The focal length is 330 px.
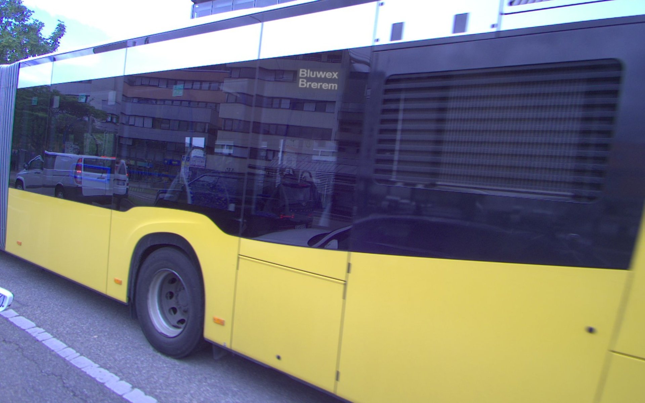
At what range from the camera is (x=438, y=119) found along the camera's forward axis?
1.94m

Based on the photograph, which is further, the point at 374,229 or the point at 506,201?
the point at 374,229

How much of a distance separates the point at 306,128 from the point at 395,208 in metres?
3.13

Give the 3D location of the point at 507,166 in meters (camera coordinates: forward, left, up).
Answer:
(1.74, -0.96, 0.22)

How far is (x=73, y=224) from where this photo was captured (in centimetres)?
362

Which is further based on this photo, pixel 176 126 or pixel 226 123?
pixel 176 126

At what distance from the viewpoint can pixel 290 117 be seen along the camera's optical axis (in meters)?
4.33

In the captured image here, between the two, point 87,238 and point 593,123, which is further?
point 87,238

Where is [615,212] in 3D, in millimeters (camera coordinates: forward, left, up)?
(1454, -1280, -8)

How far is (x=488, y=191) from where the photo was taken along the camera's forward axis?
1.78m

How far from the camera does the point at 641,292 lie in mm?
1407

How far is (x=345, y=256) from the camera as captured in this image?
12.5ft

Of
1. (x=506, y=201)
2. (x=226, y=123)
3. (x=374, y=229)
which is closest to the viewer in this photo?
(x=506, y=201)

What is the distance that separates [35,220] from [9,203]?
2.59ft

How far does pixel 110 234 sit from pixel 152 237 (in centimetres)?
66

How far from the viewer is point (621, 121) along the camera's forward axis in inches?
59.7

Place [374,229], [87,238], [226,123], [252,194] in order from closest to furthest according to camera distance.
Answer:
[374,229] < [252,194] < [87,238] < [226,123]

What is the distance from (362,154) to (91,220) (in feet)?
10.1

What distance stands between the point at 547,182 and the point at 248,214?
75.4 inches

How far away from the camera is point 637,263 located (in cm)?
140

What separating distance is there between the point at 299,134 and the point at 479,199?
362 centimetres

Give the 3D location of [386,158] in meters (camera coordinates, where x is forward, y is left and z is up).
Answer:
(2.11, -0.40, 0.32)

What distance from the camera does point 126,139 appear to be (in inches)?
127
